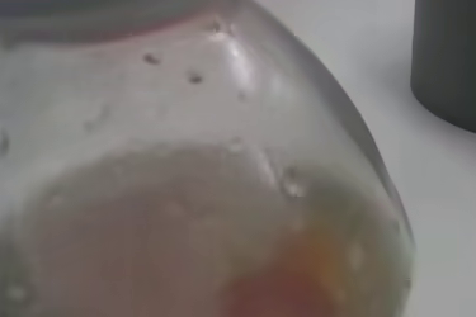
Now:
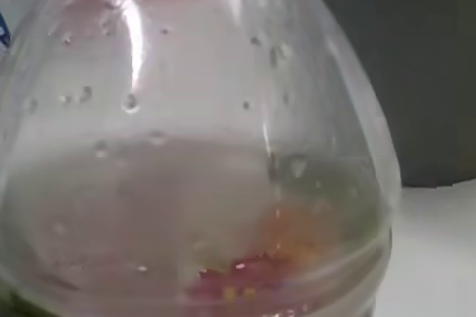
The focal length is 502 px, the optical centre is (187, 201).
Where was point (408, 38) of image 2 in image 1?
out of view
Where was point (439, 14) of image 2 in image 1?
out of view
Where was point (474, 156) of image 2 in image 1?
out of view
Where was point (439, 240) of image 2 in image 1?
out of view
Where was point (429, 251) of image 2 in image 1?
out of view
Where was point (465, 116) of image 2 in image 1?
out of view
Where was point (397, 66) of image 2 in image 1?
out of view
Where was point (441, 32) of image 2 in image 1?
out of view
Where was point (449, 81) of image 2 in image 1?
out of view
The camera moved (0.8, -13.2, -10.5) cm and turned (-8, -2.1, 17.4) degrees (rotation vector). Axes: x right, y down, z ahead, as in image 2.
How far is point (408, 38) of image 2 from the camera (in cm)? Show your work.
Same point in image 1: out of view, so can't triangulate
Depth ≈ 28.0 cm
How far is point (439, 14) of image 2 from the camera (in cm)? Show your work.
Same point in image 1: out of view, so can't triangulate
Depth ≈ 26.2 cm
